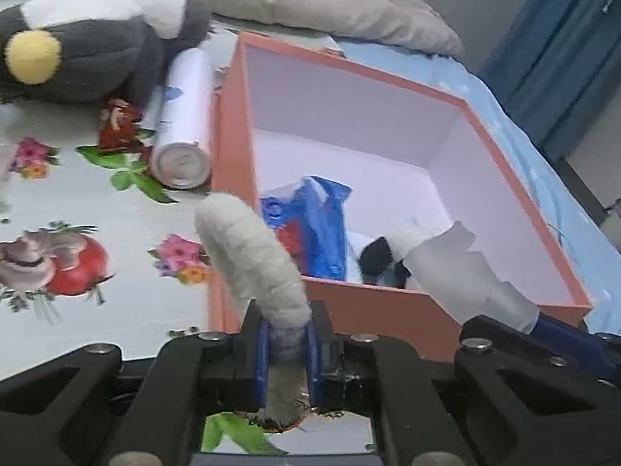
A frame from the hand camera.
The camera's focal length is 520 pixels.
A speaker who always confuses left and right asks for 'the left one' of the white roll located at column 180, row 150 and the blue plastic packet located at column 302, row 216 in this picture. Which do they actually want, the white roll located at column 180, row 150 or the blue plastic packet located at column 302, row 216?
The blue plastic packet
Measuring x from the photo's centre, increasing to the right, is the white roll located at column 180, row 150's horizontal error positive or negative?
Negative
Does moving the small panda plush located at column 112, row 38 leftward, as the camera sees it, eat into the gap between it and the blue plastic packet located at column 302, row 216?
No
